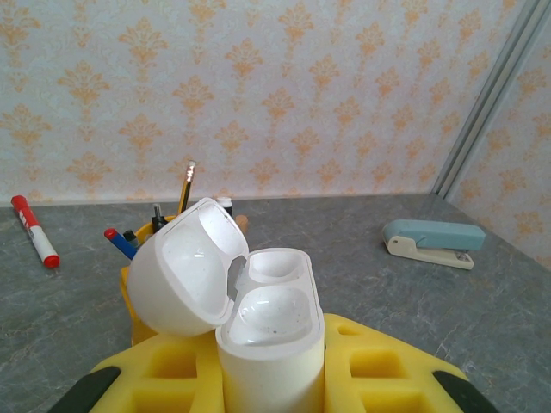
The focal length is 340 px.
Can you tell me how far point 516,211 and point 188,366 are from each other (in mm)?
830

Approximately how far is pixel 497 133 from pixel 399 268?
1.480 feet

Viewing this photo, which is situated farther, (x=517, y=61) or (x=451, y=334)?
(x=517, y=61)

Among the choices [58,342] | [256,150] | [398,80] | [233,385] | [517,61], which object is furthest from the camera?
[517,61]

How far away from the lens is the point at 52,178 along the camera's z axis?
48.6 centimetres

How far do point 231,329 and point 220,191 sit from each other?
55.5 centimetres

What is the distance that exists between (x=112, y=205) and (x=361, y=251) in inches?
15.09

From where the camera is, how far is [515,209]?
709 mm

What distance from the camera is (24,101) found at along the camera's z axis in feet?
1.40

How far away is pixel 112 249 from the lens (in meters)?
0.42

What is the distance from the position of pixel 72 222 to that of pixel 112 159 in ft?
0.37

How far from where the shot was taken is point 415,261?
1.758ft

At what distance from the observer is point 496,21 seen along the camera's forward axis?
65.1cm

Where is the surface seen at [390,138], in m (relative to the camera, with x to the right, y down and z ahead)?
(0.249, -0.145, 0.707)

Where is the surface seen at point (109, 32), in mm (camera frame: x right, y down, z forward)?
(-204, -221, 423)

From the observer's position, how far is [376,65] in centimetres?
60.1

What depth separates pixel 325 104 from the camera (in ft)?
1.97

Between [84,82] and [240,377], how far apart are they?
1.607ft

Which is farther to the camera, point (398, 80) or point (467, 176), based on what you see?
point (467, 176)

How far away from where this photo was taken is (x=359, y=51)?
0.57 m

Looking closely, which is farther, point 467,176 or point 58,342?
point 467,176

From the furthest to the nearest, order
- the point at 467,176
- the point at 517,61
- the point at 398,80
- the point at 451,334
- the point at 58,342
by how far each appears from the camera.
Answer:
the point at 467,176 → the point at 517,61 → the point at 398,80 → the point at 451,334 → the point at 58,342

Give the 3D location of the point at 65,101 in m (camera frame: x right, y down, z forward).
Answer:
(-0.272, -0.139, 0.443)
